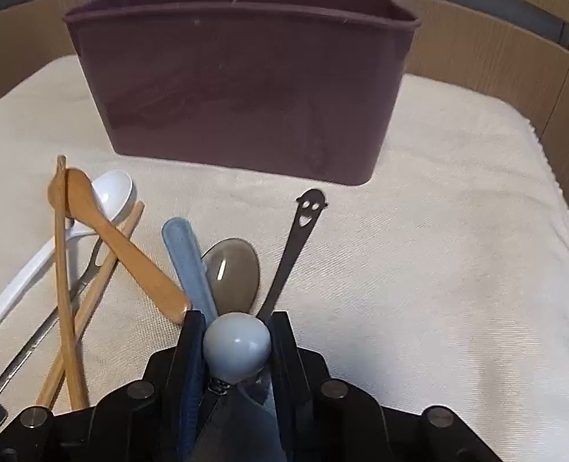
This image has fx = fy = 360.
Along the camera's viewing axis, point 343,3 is 18.7 cm out.
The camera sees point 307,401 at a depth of 7.5 cm.
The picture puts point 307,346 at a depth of 14.8 cm.
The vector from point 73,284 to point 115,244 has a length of 3.2 cm.
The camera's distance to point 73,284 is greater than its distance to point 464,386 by 2.4 cm.
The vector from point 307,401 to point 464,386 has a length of 10.1 cm.
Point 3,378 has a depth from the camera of 12.0 cm.
